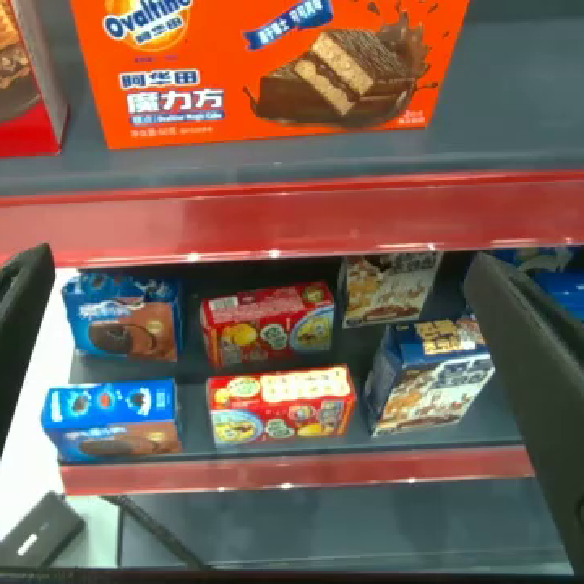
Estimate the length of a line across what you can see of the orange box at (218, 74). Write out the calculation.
Real size: about 16.5 cm
Edges: (90, 74), (443, 74)
Apparent size = 443 - 90 = 353 px
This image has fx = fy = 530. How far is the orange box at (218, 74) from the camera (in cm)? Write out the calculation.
Depth = focal length * real size / apparent size = 530 * 16.5 / 353 = 24.8 cm
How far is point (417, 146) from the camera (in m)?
0.259
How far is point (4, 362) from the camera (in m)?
0.098
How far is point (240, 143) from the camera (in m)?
0.270
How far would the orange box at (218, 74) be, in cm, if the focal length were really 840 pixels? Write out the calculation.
Depth = focal length * real size / apparent size = 840 * 16.5 / 353 = 39.3 cm
